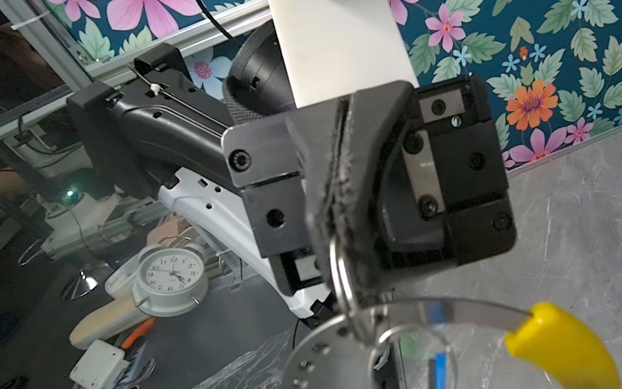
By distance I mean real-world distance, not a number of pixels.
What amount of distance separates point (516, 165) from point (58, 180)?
2.868 feet

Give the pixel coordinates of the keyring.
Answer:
(455, 313)

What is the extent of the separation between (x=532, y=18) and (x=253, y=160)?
644 mm

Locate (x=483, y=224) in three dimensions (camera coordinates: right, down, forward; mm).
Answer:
(67, 11, 142)

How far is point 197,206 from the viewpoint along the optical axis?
1.459ft

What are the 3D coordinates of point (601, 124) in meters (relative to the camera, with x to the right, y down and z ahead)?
(0.586, -0.138, 0.681)

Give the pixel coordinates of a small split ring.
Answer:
[341,280]

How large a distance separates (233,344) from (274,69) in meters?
0.562

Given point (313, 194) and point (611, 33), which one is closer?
point (313, 194)

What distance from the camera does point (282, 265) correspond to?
0.562ft

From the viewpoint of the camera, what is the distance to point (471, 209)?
143 millimetres

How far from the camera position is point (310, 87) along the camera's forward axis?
0.543 ft

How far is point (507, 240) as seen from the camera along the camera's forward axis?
0.141 meters

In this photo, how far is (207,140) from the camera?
0.344 metres

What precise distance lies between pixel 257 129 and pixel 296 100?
23mm

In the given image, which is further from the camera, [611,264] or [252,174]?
[611,264]

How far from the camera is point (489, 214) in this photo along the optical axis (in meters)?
0.142

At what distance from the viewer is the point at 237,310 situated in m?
0.764

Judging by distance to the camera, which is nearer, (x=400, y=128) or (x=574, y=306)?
(x=400, y=128)
